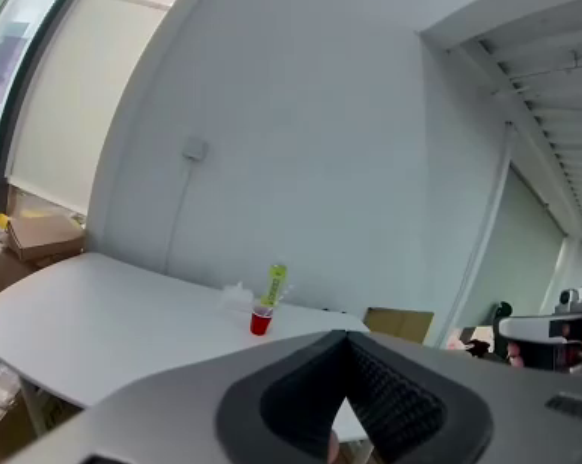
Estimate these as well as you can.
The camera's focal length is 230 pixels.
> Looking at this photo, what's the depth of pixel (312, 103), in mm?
Depth: 926 mm.
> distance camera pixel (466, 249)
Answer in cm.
136.6 cm or so.
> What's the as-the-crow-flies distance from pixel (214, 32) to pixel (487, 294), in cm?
I get 309.2 cm.
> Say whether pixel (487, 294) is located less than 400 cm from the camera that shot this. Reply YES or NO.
YES.
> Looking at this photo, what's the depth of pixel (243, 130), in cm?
I'd say 89.3 cm.
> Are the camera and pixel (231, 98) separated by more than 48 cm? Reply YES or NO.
YES.
